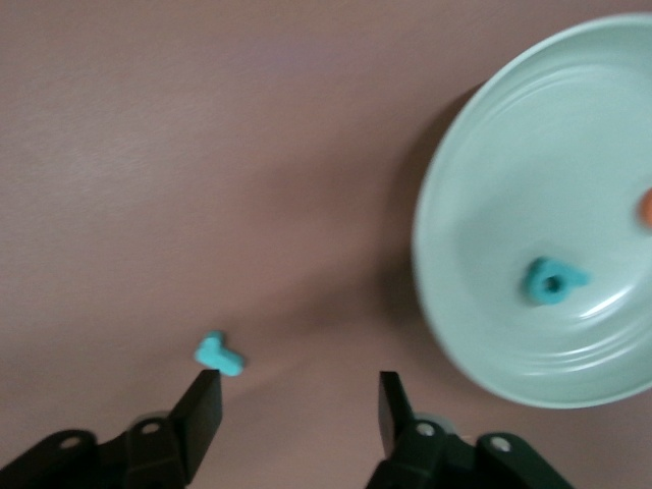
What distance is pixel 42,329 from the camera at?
21 cm.
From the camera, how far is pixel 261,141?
20 cm.
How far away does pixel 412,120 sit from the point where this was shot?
20 cm.
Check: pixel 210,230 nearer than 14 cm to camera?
No.
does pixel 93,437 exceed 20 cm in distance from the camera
No.
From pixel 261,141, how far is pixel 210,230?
5 cm.
